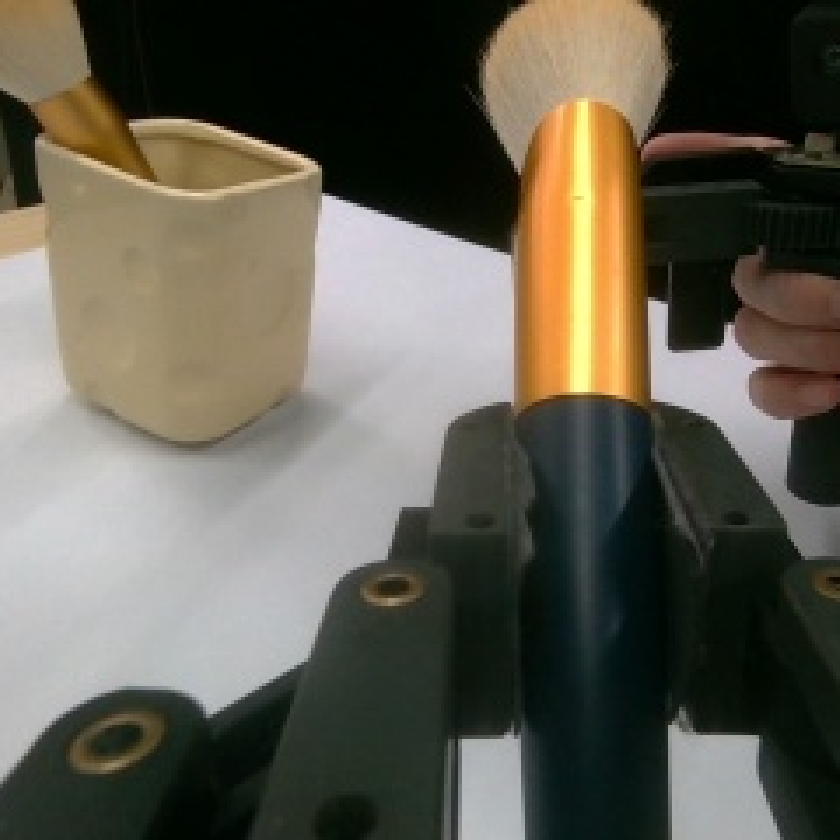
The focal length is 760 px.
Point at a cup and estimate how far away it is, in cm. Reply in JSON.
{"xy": [180, 253], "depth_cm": 26.2}
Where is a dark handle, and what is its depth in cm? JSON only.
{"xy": [831, 435], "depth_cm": 25.3}
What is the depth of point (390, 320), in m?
0.450
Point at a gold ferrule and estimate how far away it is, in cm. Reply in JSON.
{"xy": [579, 236], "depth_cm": 9.2}
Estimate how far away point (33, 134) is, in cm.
116.2
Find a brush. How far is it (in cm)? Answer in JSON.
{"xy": [12, 40], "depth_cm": 23.7}
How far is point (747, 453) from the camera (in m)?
0.405
